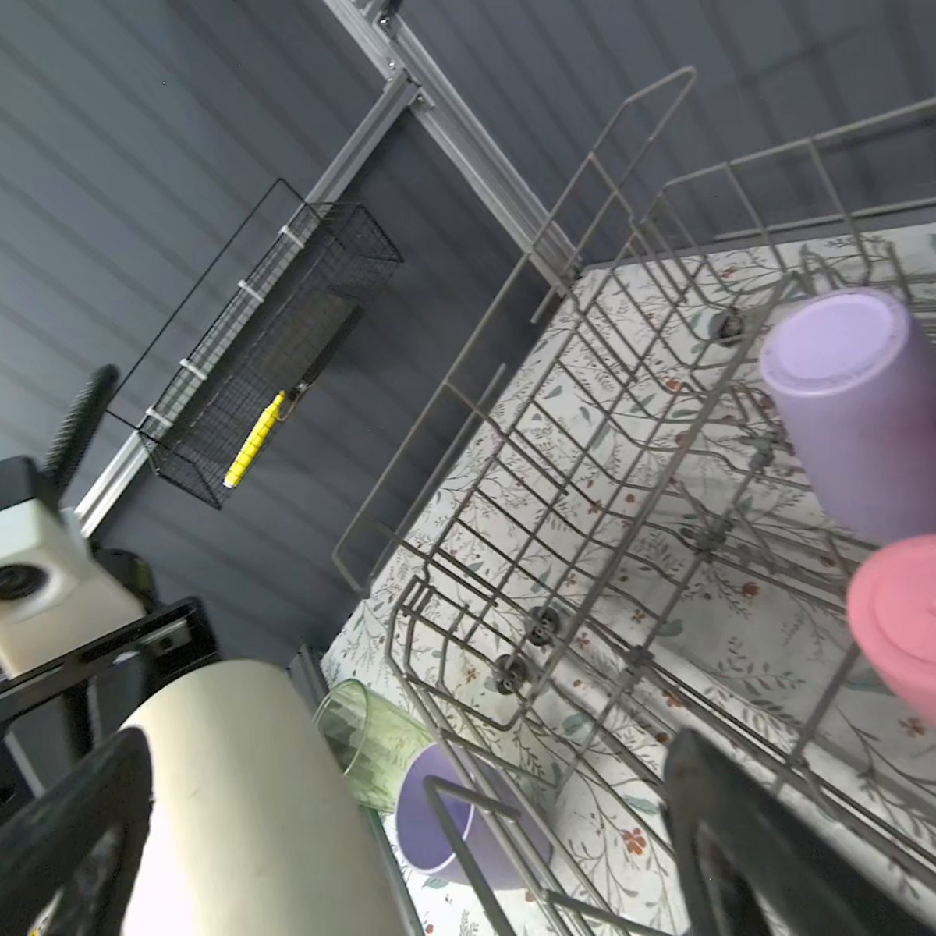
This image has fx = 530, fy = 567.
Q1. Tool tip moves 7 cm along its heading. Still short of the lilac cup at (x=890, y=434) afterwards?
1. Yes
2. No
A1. 1

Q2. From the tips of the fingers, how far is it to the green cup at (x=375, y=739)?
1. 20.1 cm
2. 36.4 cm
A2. 2

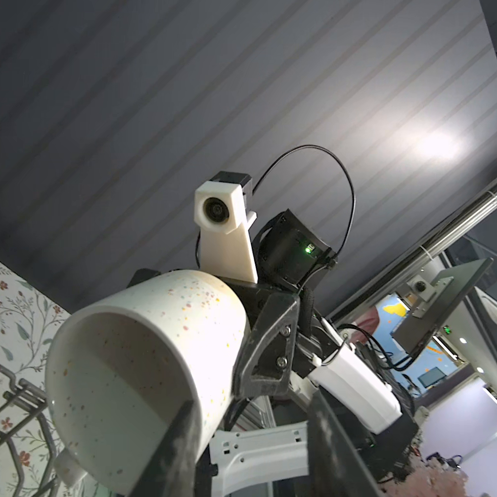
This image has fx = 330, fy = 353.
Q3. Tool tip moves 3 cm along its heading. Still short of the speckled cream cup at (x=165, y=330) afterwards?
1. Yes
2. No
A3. 1

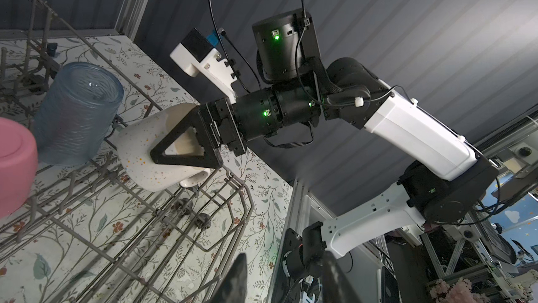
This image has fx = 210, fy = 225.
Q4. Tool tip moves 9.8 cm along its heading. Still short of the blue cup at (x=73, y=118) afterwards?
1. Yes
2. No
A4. 1

